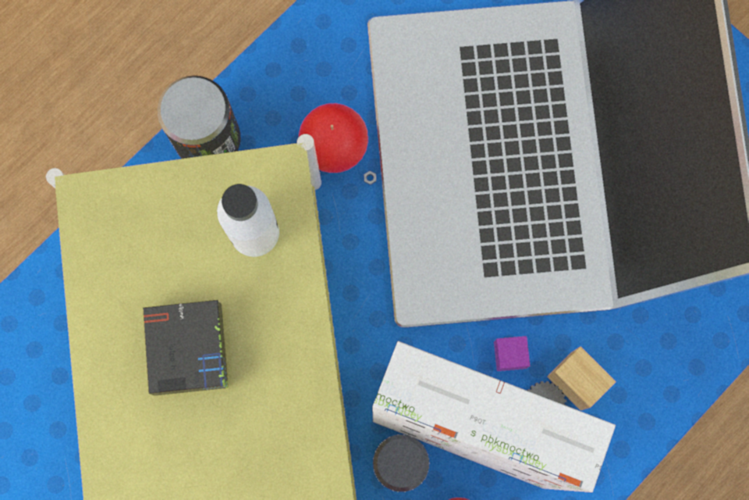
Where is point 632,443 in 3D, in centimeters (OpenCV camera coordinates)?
(27.3, 20.4, 121.9)

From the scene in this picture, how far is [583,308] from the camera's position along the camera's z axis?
1234 millimetres

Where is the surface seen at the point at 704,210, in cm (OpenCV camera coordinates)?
(31.9, -3.8, 111.2)

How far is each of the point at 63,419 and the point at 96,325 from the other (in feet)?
0.624

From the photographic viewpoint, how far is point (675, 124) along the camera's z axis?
45.30 inches

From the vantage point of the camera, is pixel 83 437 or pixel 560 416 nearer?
pixel 560 416

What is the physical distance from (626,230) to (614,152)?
8.7 cm

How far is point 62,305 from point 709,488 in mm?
1330

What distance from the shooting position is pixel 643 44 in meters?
1.195

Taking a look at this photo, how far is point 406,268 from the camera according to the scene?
4.078 feet

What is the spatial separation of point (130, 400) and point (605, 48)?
62.3cm

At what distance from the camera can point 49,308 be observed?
49.09 inches

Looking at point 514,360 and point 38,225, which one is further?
point 38,225

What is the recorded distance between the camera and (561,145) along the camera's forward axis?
1.268m

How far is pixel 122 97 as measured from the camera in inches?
88.34

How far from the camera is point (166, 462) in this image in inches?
41.73

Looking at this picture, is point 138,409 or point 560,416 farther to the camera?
point 138,409
